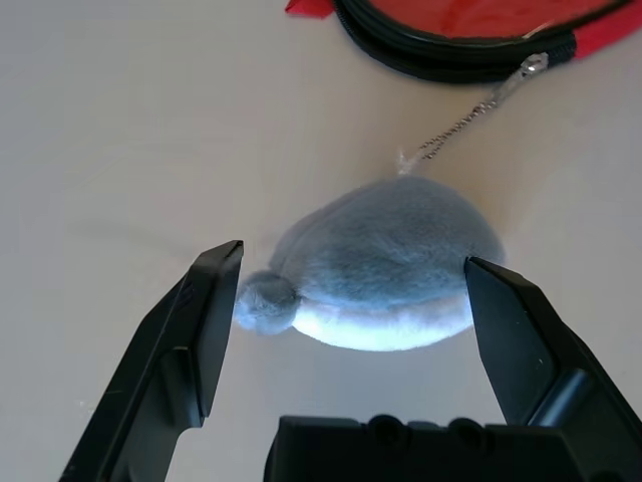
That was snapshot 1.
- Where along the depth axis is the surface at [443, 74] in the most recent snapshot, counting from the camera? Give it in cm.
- Along the camera's viewing axis, the surface at [443, 74] in the most recent snapshot is 20 centimetres out.
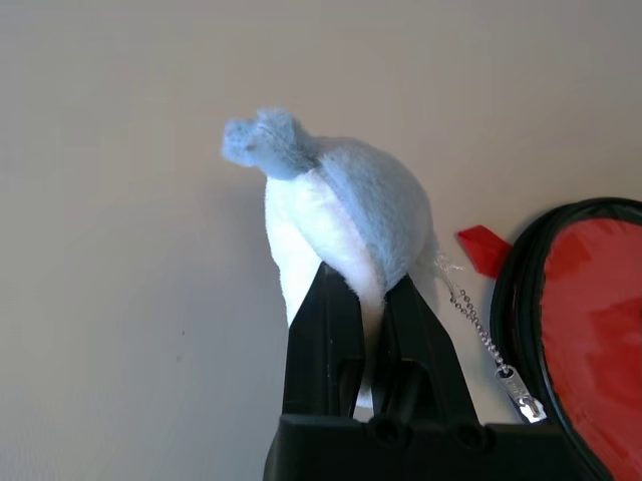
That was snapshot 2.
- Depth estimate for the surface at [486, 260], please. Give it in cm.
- Measured from the camera, the surface at [486, 260] is 22 centimetres away.
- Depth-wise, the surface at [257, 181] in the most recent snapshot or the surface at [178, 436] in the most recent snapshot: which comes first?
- When the surface at [257, 181] in the most recent snapshot and the surface at [178, 436] in the most recent snapshot are compared by distance to the camera, the closer is the surface at [178, 436] in the most recent snapshot.
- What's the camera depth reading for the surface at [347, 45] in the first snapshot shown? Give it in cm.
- Relative to the camera, the surface at [347, 45] in the first snapshot shown sits at a depth of 23 centimetres.
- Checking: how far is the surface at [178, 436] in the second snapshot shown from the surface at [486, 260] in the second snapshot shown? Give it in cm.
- In the real scene, the surface at [178, 436] in the second snapshot shown and the surface at [486, 260] in the second snapshot shown are separated by 18 centimetres, point to point.
